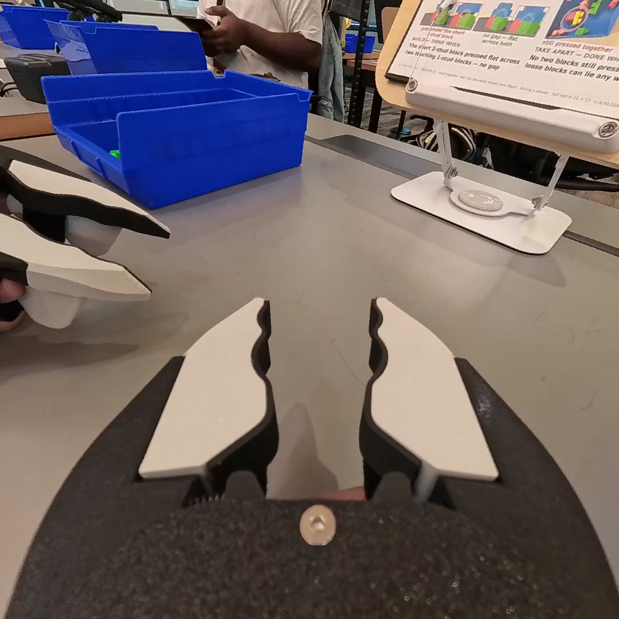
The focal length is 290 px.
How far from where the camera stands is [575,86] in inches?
10.27

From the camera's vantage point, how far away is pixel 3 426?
17.8cm

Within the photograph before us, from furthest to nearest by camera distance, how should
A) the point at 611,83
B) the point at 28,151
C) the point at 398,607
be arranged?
the point at 28,151, the point at 611,83, the point at 398,607

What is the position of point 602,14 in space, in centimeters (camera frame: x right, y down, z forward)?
(25.2, -25.1, 25.2)

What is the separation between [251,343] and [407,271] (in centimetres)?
25.1

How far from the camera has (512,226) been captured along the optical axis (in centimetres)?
38.5

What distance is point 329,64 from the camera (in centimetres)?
122.4

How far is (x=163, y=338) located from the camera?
230 millimetres

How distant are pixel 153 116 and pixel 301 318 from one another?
266 mm

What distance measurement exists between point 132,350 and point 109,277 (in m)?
0.068

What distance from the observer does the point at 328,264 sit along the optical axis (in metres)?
0.310

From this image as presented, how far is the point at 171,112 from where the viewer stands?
1.079 ft

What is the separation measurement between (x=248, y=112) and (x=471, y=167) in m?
0.421

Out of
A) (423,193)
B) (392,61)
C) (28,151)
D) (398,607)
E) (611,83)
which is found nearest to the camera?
(398,607)

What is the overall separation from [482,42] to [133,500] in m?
0.450

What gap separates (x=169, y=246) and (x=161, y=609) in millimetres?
328

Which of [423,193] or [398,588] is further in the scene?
[423,193]

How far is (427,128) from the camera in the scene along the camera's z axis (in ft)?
8.417

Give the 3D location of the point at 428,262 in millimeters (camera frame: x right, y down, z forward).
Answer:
(134, -51, 322)

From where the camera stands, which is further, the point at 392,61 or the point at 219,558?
the point at 392,61

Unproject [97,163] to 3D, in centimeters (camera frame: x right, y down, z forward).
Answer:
(-25.7, -17.7, 37.9)

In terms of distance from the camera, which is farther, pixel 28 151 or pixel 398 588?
pixel 28 151

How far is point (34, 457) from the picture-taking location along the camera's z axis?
0.165 m
